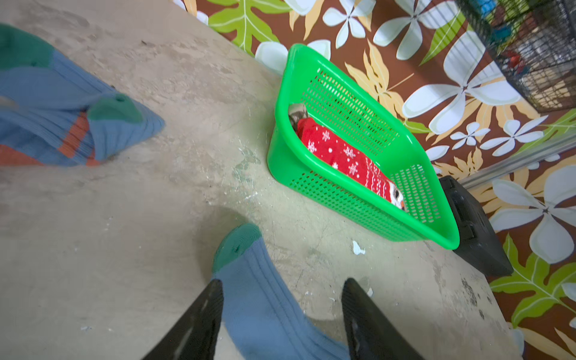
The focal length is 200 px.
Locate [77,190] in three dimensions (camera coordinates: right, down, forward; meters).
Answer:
(-0.177, 0.010, 0.172)

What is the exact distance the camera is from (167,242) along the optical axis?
0.619ft

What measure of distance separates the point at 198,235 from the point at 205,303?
5.62 inches

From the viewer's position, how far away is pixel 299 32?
1.402 ft

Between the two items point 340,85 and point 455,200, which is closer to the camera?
point 340,85

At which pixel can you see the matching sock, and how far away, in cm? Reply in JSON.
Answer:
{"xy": [62, 124], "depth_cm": 16.6}

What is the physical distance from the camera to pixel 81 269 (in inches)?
5.95

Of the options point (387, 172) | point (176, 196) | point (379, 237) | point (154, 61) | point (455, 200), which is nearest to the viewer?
point (176, 196)

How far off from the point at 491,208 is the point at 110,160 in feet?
3.27

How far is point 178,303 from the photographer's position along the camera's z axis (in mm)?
173

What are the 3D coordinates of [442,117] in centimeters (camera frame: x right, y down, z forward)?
(43.6, -15.5, 56.3)

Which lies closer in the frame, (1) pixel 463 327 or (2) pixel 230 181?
(2) pixel 230 181

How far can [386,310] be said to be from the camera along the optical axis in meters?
0.30

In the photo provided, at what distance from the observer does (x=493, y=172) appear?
68.9cm

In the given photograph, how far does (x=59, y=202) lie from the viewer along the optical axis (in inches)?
6.37

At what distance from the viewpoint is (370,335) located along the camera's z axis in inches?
2.63

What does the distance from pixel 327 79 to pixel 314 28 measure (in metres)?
0.12

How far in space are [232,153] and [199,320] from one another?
22.8cm
